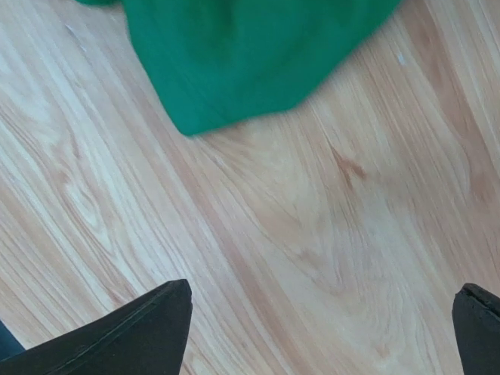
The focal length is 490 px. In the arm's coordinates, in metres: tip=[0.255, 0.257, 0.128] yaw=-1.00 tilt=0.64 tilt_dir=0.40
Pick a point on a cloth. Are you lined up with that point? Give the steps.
Cloth: at (245, 29)
Where the gripper would land if lowered straight down: (294, 213)
Error right in the picture ≈ -0.021 m
Error up in the picture ≈ 0.089 m
Picture right, in the arm's axes = (cos(yaw), sin(yaw)) = (cos(-1.00), sin(-1.00)) = (0.540, -0.841)
Picture up, in the arm's axes = (-sin(yaw), cos(yaw)) = (0.841, 0.540)
Move = error right × picture right + error up × picture up = -0.021 × (0.540, -0.841) + 0.089 × (0.841, 0.540) = (0.064, 0.066) m
Target = tip + move = (0.255, 0.257) + (0.064, 0.066) = (0.319, 0.323) m
Length of the move = √(0.064² + 0.066²) = 0.092 m
Lined up (within 0.02 m)? 0.092 ≥ 0.02, so no
